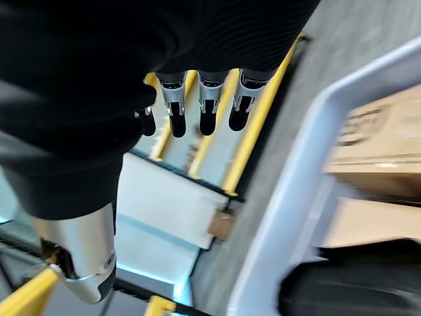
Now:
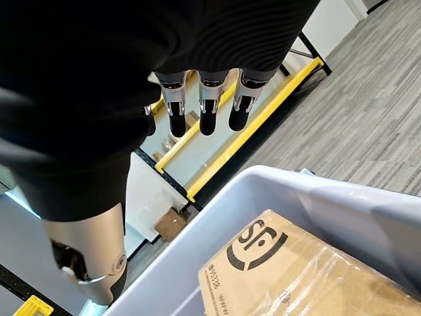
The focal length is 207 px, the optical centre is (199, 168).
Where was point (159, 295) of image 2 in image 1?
[286, 223]
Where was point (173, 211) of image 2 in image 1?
[219, 211]
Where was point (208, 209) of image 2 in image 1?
[302, 136]
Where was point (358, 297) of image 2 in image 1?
out of view
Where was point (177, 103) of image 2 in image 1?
on the gripper
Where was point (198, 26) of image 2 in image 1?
on the gripper
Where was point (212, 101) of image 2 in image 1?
on the gripper
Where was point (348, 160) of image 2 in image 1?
hidden
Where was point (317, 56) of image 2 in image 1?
hidden
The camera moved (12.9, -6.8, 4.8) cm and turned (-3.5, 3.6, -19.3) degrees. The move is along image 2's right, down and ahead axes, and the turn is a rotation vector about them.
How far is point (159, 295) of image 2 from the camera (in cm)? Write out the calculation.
Same point in image 1: (286, 223)
Lens distortion: small
Corrected for the turn = (286, 223) rotated by (3.5, -3.6, 19.3) degrees = (250, 231)
Parallax in x = 250 - 159 = 91 px
Pixels from centre = 250 - 199 = 51 px
Depth = (focal length × move right - pixels from centre × move ahead) / parallax = (207 × 12.9 - 51 × 4.8) / 91 = (2670.3 - 244.8) / 91 = 2425.5 / 91 = 26.7 cm
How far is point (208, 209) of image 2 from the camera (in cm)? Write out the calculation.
Same point in image 1: (302, 136)
Lens distortion: small
Corrected for the turn = (302, 136) rotated by (3.5, -3.6, 19.3) degrees = (294, 157)
Parallax in x = 294 - 208 = 86 px
Pixels from centre = 294 - 199 = 95 px
Depth = (focal length × move right - pixels from centre × move ahead) / parallax = (207 × 12.9 - 95 × 4.8) / 86 = (2670.3 - 456) / 86 = 2214.3 / 86 = 25.7 cm
